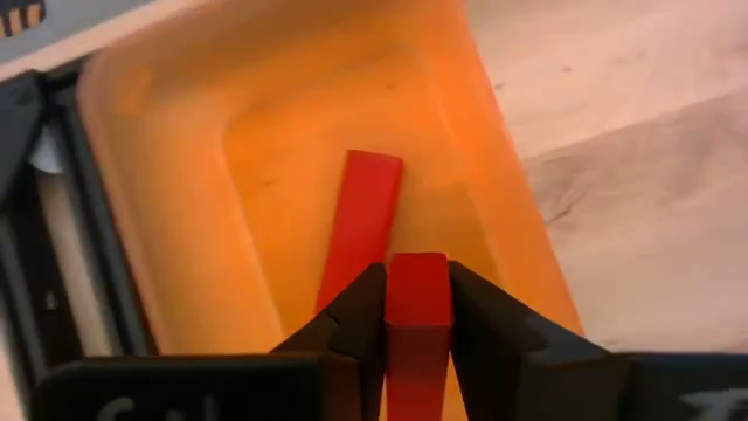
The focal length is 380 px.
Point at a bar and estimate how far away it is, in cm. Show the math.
Position in the image: (361, 222)
Endpoints: (332, 229), (388, 241)
Apparent span = √((388 - 332)² + (241 - 229)²) = 57 px
True span ≈ 2.6 cm
Depth = focal length · true span / apparent span = 380 · 2.6 / 57 = 17.3 cm
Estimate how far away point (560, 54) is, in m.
0.172
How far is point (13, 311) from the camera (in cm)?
18.7
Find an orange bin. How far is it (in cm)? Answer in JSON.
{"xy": [175, 176], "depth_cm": 18.3}
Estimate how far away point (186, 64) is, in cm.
17.6
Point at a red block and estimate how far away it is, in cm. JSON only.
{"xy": [417, 291], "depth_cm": 8.7}
